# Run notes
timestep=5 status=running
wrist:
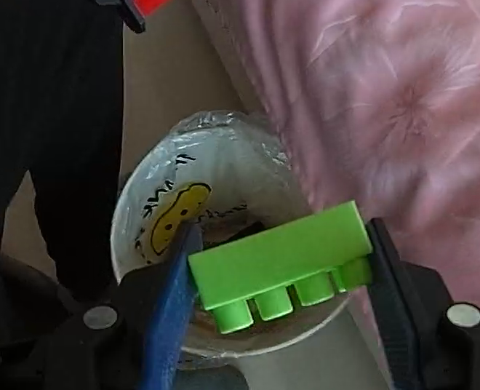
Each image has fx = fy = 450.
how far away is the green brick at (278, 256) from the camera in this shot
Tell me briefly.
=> Roughly 4.1in.
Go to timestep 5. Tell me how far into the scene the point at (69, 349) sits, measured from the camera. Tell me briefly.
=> It's about 2.9in away.
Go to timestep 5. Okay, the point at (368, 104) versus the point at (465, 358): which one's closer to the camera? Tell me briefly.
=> The point at (465, 358) is nearer.
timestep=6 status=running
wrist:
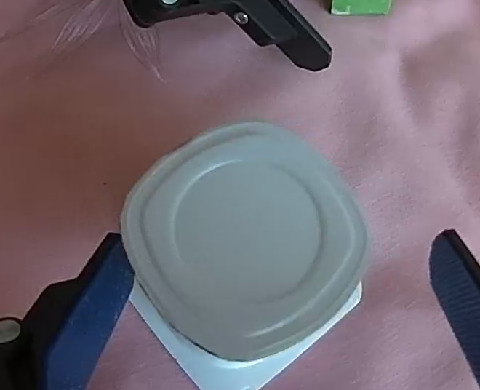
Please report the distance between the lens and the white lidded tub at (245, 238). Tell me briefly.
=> Looks like 3.3in.
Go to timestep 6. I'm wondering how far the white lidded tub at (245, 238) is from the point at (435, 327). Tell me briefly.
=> About 3.5in.
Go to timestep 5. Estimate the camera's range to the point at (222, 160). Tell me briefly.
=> Its depth is about 20.2in.
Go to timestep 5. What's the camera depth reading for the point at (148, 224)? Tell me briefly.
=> Looks like 20.6in.
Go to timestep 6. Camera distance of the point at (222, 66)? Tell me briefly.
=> Depth: 6.9in.
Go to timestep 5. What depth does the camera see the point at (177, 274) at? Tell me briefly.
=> Approximately 3.9in.
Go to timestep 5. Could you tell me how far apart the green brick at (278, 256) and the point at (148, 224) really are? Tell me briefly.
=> My estimate is 17.2in.
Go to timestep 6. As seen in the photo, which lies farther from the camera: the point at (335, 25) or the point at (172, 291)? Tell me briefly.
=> I think the point at (335, 25).
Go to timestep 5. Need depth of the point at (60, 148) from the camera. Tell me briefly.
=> I'd estimate 18.5in.
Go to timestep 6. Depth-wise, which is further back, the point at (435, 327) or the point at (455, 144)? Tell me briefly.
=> The point at (455, 144).
